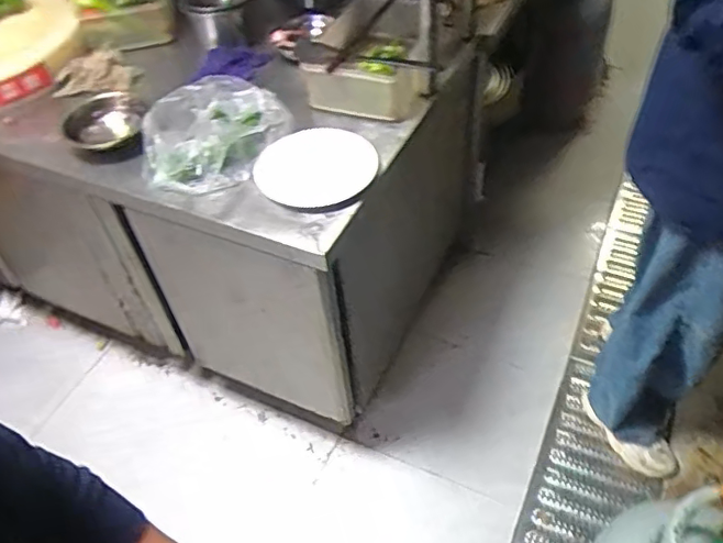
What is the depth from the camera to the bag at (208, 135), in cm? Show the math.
Edge pixels: (141, 128), (293, 128)
True size parallel to the image plane ~ 28.8 cm
Size in pixels = 293 - 141 = 152 px
Focal length ~ 610 px
Distance from the camera = focal length * true size / size in pixels = 610 * 28.8 / 152 = 115.6 cm
